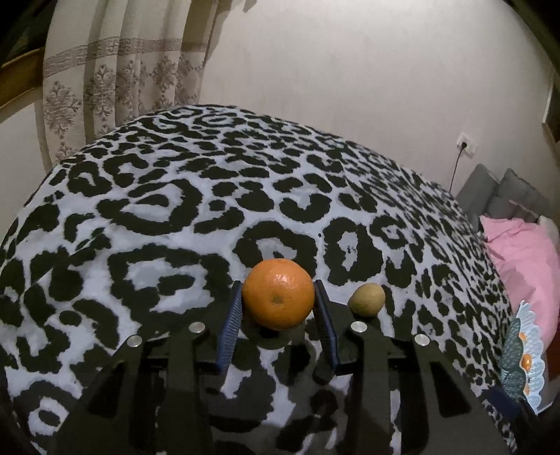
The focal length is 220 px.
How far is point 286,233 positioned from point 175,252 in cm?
9.2

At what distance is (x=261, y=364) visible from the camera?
11.2 cm

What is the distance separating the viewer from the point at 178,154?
0.726 ft

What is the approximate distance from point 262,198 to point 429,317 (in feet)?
0.69

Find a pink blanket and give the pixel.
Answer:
[522, 259]

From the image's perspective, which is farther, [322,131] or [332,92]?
[332,92]

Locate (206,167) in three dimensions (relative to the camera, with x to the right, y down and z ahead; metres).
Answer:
(-0.077, -0.069, 0.217)

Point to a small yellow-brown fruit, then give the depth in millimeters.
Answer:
(366,299), 143 millimeters

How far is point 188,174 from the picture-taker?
0.654 feet

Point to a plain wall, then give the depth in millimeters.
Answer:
(350, 69), 771 millimeters

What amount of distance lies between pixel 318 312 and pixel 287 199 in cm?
13.3

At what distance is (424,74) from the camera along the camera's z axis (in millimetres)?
679

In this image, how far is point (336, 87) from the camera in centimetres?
84.6

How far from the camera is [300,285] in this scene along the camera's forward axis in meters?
0.10

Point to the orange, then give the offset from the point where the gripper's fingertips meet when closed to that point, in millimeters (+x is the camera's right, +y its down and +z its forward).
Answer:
(278, 294), offset (1, -4, -30)

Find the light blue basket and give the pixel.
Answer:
(532,350)

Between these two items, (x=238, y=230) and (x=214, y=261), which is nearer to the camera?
(x=214, y=261)

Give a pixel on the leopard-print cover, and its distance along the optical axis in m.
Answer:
(168,216), 0.160 m

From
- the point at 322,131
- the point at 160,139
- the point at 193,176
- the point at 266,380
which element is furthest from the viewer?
the point at 322,131

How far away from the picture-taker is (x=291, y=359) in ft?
0.39

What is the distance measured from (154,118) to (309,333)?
0.35 meters

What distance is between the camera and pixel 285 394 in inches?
4.00

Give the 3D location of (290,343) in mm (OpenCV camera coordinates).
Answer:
(8, 73, 126)
